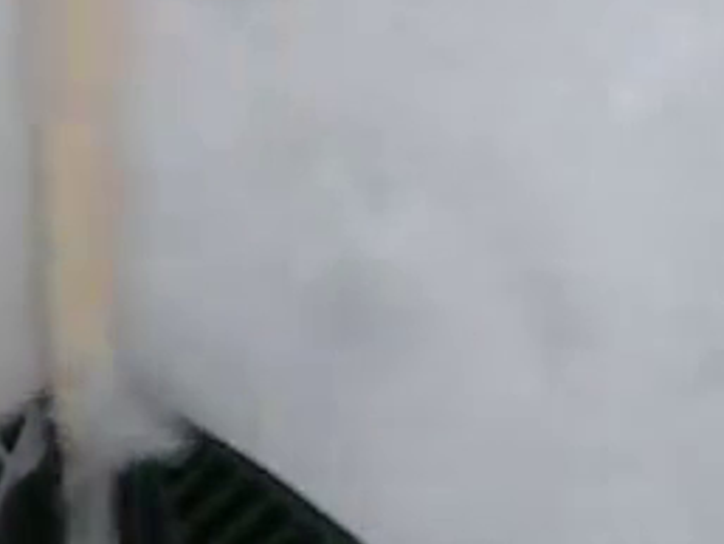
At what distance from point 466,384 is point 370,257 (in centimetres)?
1.7

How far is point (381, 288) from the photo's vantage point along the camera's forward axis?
0.401ft

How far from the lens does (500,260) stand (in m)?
0.122

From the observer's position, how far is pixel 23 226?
0.378 ft

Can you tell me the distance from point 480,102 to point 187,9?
0.088ft

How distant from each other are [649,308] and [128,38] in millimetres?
55

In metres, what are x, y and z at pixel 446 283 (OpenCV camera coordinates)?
(0.008, 0.001, 0.123)

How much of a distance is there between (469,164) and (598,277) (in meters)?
0.017

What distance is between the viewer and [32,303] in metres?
0.119

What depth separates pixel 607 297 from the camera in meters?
0.125

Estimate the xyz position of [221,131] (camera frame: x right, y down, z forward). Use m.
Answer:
(-0.012, -0.012, 0.113)

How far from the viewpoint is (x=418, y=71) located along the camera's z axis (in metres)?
0.113

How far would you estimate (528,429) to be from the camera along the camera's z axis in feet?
0.431

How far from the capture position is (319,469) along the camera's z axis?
0.131 metres

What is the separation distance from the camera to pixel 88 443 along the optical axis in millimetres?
124

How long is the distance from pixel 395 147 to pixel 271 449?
34 millimetres

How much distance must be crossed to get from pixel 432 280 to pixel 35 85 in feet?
0.134

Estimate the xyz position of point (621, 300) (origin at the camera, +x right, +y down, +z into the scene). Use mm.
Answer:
(24, 2, 126)
